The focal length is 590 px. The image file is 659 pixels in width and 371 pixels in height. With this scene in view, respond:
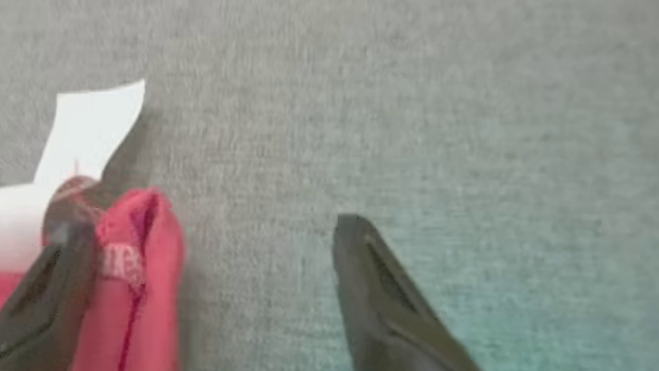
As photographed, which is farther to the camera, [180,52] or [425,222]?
[180,52]

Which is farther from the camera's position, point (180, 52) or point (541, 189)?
point (180, 52)

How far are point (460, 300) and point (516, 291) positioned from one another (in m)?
0.010

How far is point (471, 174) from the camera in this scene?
0.131 metres

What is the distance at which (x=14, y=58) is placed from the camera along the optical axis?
0.150 metres

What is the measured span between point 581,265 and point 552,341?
17mm

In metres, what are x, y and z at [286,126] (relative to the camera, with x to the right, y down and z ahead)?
(-0.010, -0.014, 0.137)

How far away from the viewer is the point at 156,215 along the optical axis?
0.384 feet

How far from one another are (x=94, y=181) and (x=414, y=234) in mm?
69

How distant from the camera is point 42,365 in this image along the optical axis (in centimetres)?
7.5

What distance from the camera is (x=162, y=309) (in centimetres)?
10.6

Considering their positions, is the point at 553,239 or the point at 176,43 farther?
the point at 176,43

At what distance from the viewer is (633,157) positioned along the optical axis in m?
0.134

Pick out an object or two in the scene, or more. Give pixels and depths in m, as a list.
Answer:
- white tag (87, 136): 0.130 m

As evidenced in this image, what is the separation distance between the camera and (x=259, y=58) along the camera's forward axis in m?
0.149

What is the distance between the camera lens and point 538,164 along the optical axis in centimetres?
13.2

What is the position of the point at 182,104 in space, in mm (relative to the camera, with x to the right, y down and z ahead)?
(-36, -20, 140)

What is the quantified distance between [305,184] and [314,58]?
0.038 m
